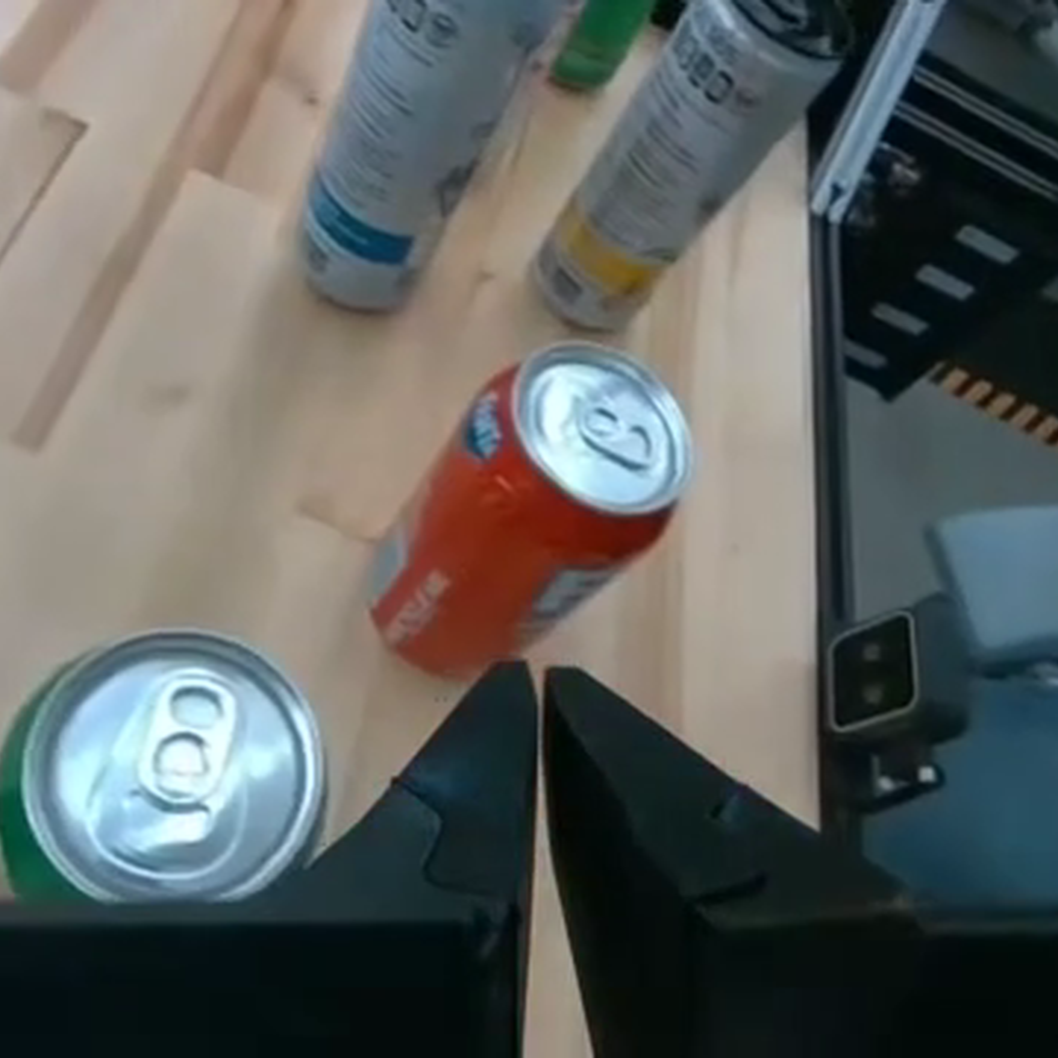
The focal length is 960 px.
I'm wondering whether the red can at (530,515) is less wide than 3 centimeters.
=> no
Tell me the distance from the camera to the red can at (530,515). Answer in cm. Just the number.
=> 24.8
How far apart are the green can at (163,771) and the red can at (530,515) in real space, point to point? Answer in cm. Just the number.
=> 11.4
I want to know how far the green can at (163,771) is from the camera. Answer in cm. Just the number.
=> 17.5
